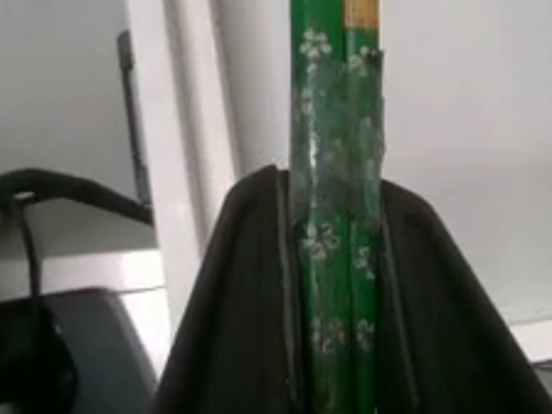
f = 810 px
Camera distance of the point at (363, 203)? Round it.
Maybe 11 centimeters.

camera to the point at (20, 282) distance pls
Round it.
68 centimeters, roughly.

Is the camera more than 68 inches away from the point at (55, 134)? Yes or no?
no

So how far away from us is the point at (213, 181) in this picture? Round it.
Around 38 centimeters.

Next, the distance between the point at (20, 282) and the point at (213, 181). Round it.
I get 36 centimeters.

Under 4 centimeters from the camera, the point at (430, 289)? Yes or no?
no

